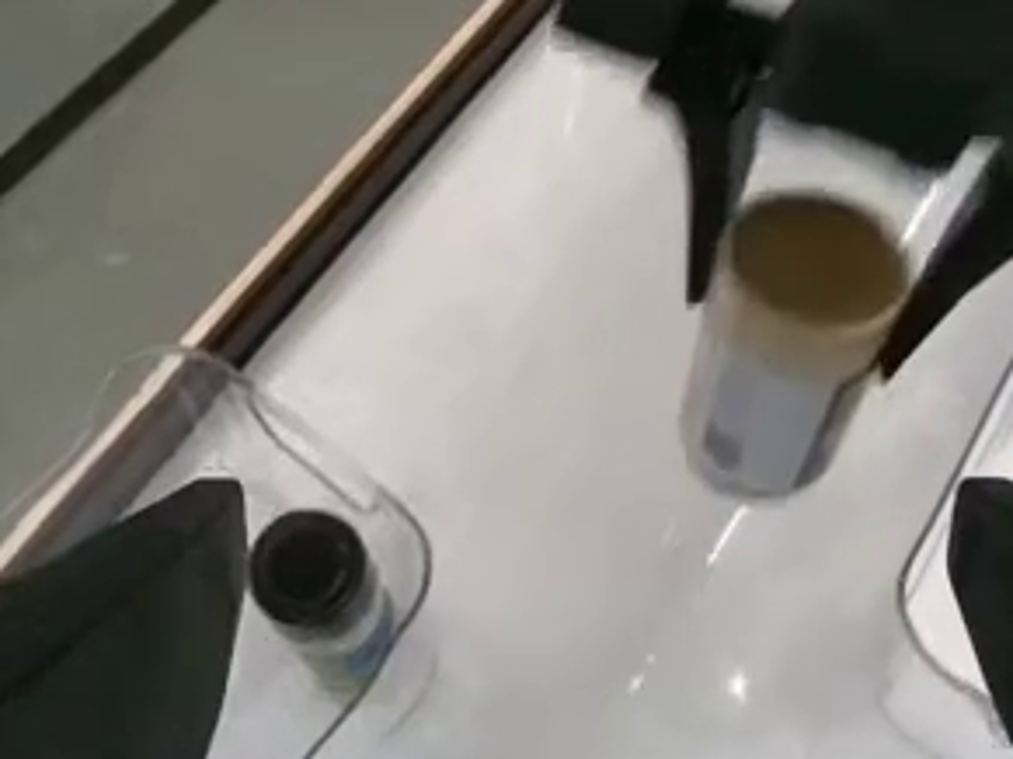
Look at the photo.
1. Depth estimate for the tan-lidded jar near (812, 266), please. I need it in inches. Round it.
It's roughly 13in from the lens.
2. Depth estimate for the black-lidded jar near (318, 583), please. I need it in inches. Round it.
It's roughly 16in from the lens.
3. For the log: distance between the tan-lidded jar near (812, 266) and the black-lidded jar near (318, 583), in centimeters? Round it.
About 21cm, straight-line.
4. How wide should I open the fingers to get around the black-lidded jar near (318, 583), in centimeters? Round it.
roughly 4cm
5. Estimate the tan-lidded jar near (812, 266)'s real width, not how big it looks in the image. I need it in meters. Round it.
Around 0.05m, I'd say.
